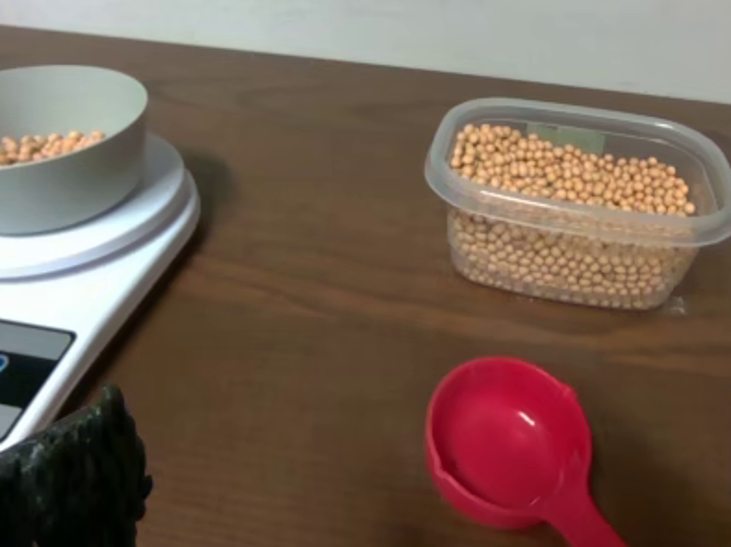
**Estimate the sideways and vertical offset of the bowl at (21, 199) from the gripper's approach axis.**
Shift 0.190 metres to the left and 0.030 metres down.

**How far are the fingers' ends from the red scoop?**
The red scoop is 0.174 metres away.

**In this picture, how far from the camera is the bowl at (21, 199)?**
Estimated at 0.278 metres.

